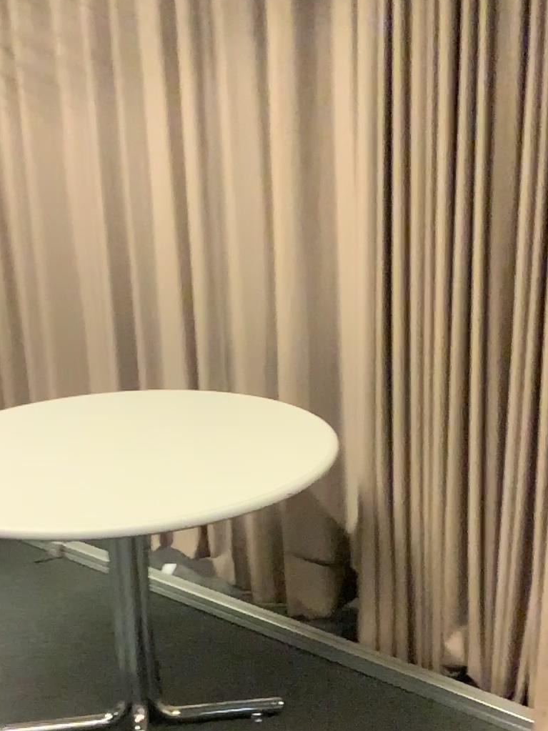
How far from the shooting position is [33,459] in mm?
2479

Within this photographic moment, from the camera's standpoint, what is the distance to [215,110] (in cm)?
307

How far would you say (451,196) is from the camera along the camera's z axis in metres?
2.61

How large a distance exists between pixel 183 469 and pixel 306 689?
840 mm

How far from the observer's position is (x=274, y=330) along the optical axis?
3.10m

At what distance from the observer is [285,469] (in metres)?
2.36

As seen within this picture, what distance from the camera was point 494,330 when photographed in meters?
2.59

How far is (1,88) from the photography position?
3.69 meters

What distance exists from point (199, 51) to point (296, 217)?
20.6 inches

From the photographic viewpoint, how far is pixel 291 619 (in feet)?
10.6

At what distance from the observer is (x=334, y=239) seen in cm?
292

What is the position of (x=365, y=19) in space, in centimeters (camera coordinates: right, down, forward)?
(21, -80, 267)

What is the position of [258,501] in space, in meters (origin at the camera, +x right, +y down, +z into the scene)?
(-0.03, 0.27, 2.25)

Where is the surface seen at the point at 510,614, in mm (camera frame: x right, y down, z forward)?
(569, 599, 2713)
